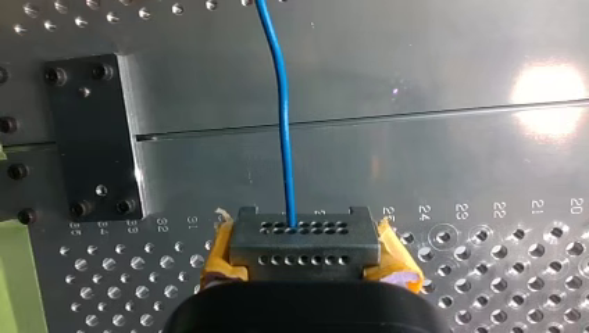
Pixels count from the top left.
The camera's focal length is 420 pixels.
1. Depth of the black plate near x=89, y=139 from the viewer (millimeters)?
About 254 millimeters
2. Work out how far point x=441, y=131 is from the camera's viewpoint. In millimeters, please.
About 230 millimeters
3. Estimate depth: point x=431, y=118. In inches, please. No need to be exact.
About 9 inches
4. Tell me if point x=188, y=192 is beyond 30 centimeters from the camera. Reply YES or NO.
NO
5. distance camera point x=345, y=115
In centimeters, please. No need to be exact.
About 24 centimeters
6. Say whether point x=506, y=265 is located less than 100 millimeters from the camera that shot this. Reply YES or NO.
NO
